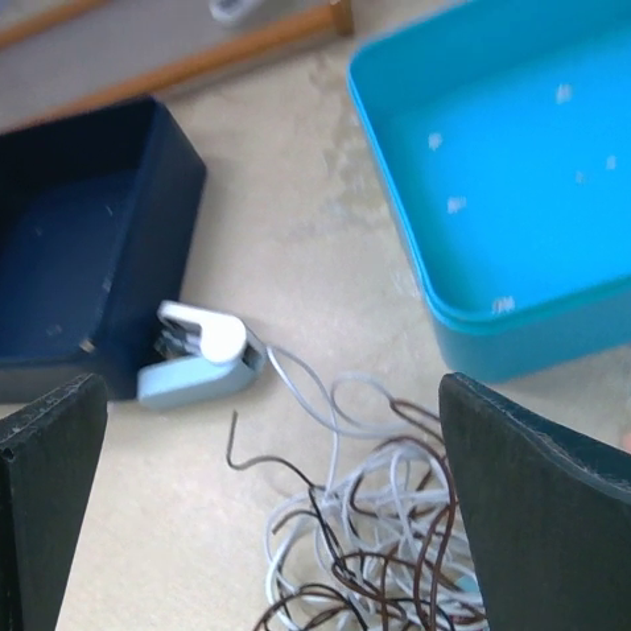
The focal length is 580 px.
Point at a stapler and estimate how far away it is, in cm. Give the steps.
Location: (214, 350)
Edge pixels: (194, 402), (214, 312)
Size in pixels = sqrt((214 - 194)^2 + (402 - 312)^2) = 92 px
Real size ≈ 4.8 cm
Depth = focal length * real size / size in pixels = 580 * 4.8 / 92 = 30.3 cm
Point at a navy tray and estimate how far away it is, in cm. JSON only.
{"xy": [42, 267], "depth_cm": 41.1}
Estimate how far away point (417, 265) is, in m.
0.234
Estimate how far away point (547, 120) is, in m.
0.311
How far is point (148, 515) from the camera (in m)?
0.289
